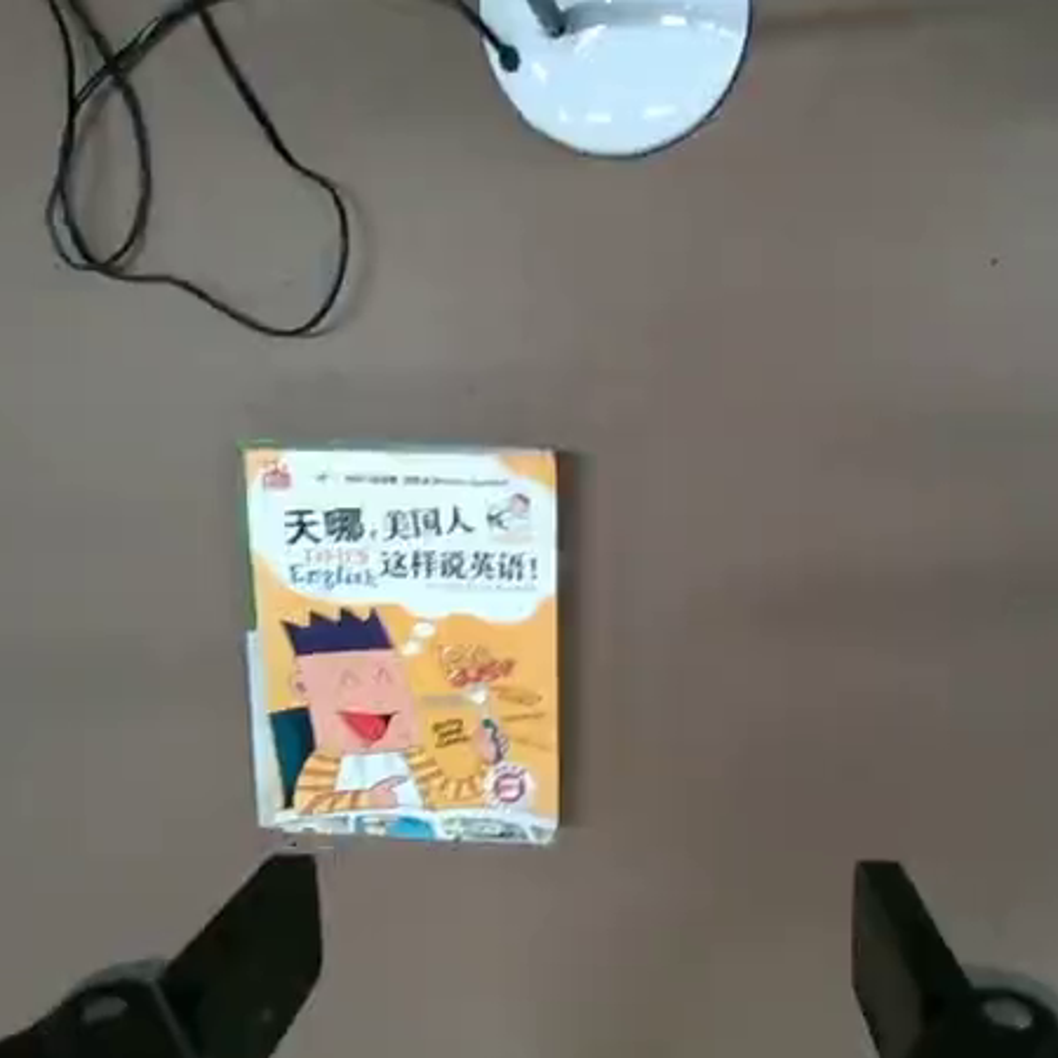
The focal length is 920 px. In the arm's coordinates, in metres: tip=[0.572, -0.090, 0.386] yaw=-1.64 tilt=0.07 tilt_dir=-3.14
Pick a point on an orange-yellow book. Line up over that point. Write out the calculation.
Orange-yellow book: pixel (407, 640)
Spot straight below the gripper: (632, 535)
Gap right in the picture ≈ -0.131 m
Gap up in the picture ≈ -0.057 m
Picture right, in the arm's axes = (cos(yaw), sin(yaw)) = (cos(-1.64), sin(-1.64)) = (-0.069, -0.998)
Picture up, in the arm's axes = (-sin(yaw), cos(yaw)) = (0.998, -0.069)
Move = gap right · picture right + gap up · picture up = -0.131 · (-0.069, -0.998) + (-0.057) · (0.998, -0.069) = (-0.048, 0.135) m
Target = tip + move = (0.572, -0.090) + (-0.048, 0.135) = (0.524, 0.045) m
Length of the move = √((-0.048)² + 0.135²) = 0.143 m
Lined up already (within 0.02 m)? 0.143 ≥ 0.02, so no
